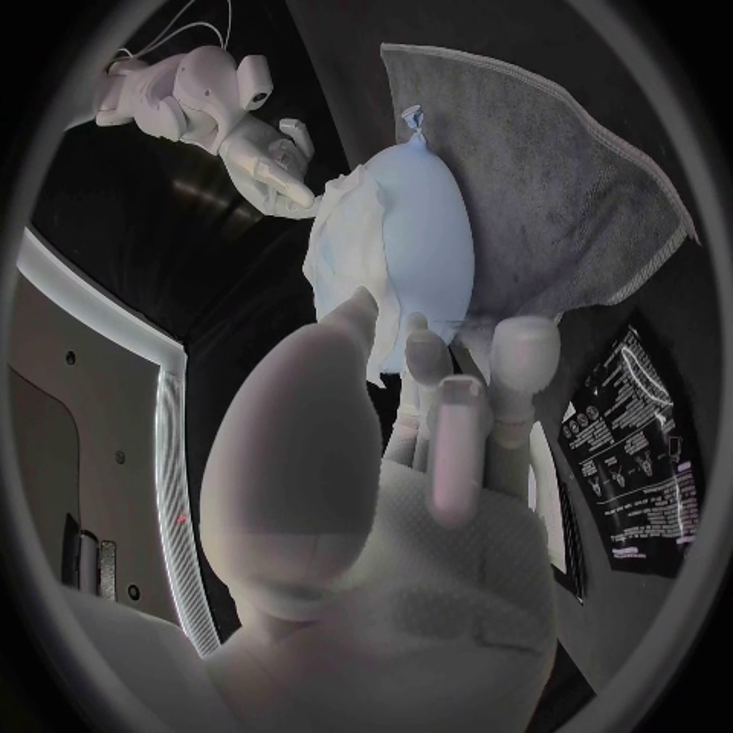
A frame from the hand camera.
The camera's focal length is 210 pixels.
### For this image, determine the depth of the spot at pixel (214, 243).
[A] 84.4 cm
[B] 30.1 cm
[C] 59.9 cm
[D] 42.5 cm
[A]

### Quick one: the spot at pixel (257, 327) or the spot at pixel (387, 135), which is farther out from the camera?
[A] the spot at pixel (387, 135)
[B] the spot at pixel (257, 327)
[B]

### farther from camera: the spot at pixel (197, 348) than the spot at pixel (544, 297)?
[A] No
[B] Yes
[B]

### whats closer to the camera the spot at pixel (219, 351) or the spot at pixel (464, 280)
[A] the spot at pixel (464, 280)
[B] the spot at pixel (219, 351)
[A]

### Tell me the distance between the spot at pixel (464, 280) and the spot at pixel (214, 243).
[A] 122.8 cm
[B] 240.6 cm
[A]

